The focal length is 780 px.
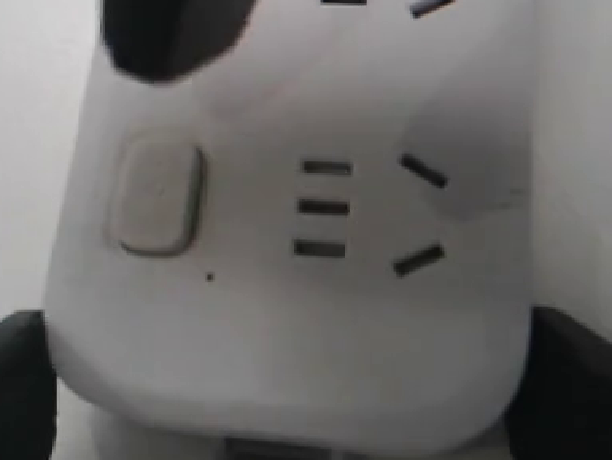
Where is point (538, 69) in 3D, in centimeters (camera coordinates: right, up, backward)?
(4.5, 3.1, -15.3)

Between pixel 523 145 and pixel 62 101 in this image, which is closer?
pixel 523 145

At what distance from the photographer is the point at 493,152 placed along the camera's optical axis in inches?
4.54

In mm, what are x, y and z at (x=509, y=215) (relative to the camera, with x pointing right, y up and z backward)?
(29, 2, -113)

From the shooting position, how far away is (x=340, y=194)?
11.5cm

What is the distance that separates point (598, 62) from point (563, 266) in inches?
1.64

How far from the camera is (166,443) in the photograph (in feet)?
0.446

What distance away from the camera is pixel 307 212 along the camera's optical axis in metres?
0.114

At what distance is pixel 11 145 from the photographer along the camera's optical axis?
15.4 centimetres

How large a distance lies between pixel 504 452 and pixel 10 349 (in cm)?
8.0

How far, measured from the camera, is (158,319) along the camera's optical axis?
0.112m

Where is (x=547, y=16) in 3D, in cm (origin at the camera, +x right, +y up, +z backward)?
(4.8, 4.2, -15.6)

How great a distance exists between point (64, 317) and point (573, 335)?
0.071 metres

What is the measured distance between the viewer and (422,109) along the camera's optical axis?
11.8 centimetres

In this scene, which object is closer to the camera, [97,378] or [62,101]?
[97,378]

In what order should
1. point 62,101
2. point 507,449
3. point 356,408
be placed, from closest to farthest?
point 356,408 < point 507,449 < point 62,101

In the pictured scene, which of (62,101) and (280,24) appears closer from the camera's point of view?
(280,24)

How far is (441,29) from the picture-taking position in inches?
4.81

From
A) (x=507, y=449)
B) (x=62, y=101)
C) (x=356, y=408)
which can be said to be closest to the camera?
(x=356, y=408)

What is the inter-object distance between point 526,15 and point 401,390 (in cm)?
6.2

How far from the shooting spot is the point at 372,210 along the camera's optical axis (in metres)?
0.114

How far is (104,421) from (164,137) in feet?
0.171
